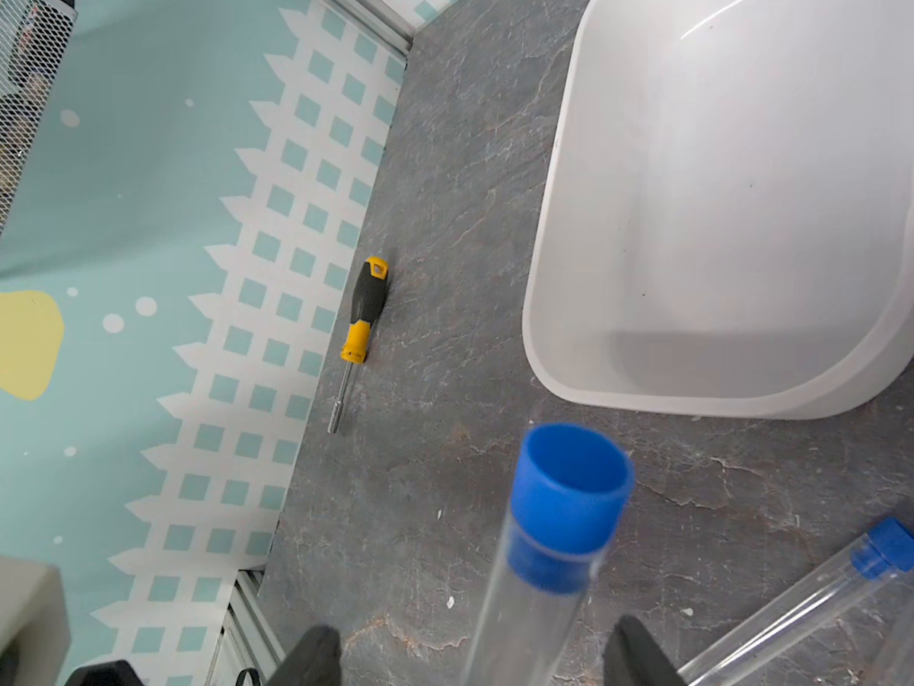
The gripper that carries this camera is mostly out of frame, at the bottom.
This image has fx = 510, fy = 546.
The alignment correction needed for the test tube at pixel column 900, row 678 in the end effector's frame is 6 inches right and 3 inches down.
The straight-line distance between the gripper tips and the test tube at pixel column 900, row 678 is 7 inches.
